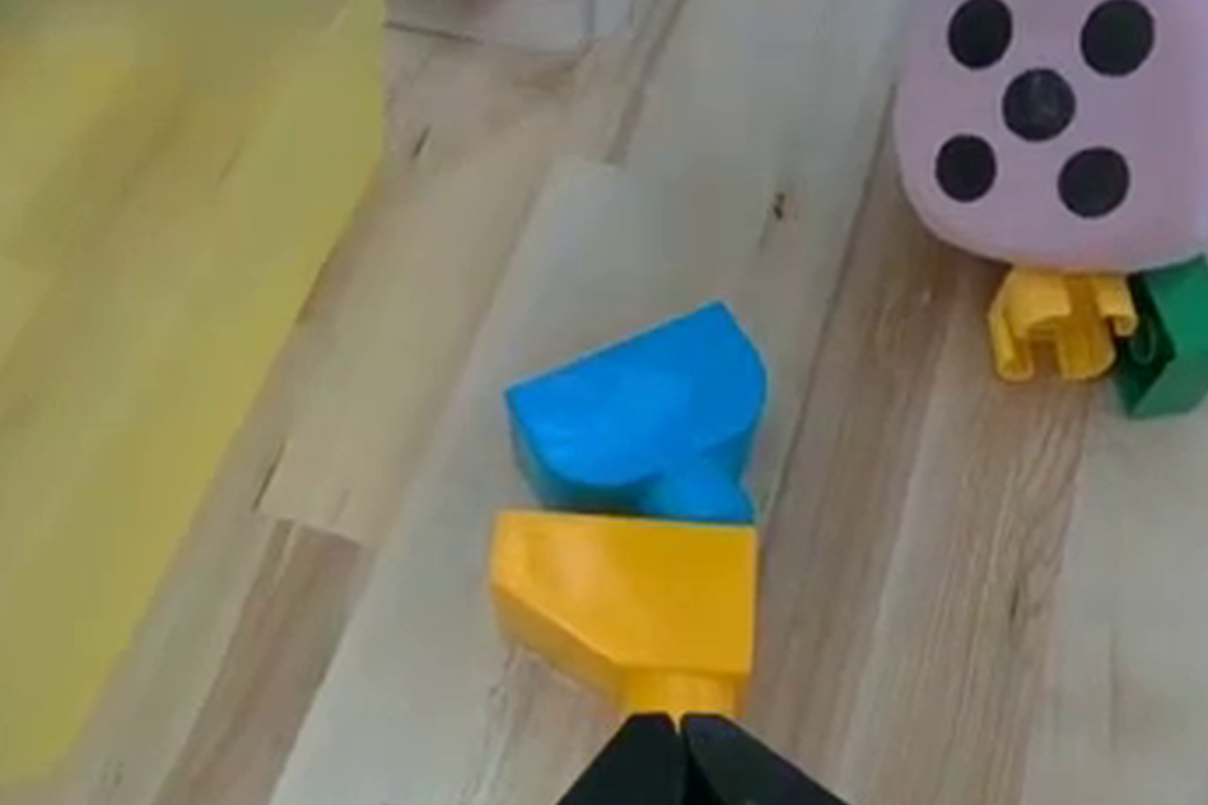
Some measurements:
If you cropped rows off the top of the photo one at a time, which of the yellow block near <625, 593> or the blue block near <635, 414> would disappear first? Answer: The blue block
Which of the blue block near <635, 414> or the yellow block near <625, 593> leaves more empty space between itself and the top of the image? Answer: The yellow block
